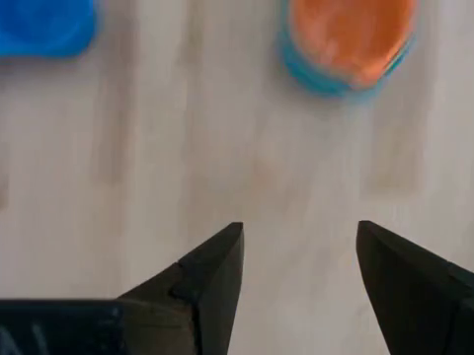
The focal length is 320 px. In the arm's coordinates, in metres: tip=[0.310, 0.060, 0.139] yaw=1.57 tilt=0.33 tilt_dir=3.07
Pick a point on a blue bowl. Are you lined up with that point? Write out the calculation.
Blue bowl: pixel (0, 28)
Going straight down, the gripper lands at: (277, 196)
Gap right in the picture ≈ -0.184 m
Gap up in the picture ≈ 0.113 m
Picture right, in the arm's axes = (cos(yaw), sin(yaw)) = (cos(1.57), sin(1.57)) = (0.001, 1.000)
Picture up, in the arm's axes = (-sin(yaw), cos(yaw)) = (-1.000, 0.001)
Move = gap right × picture right + gap up × picture up = -0.184 × (0.001, 1.000) + 0.113 × (-1.000, 0.001) = (-0.113, -0.184) m
Goal = tip + move = (0.310, 0.060) + (-0.113, -0.184) = (0.197, -0.124) m
Distance to move = √((-0.113)² + (-0.184)²) = 0.216 m
Lined up (within 0.02 m)? 0.216 ≥ 0.02, so no
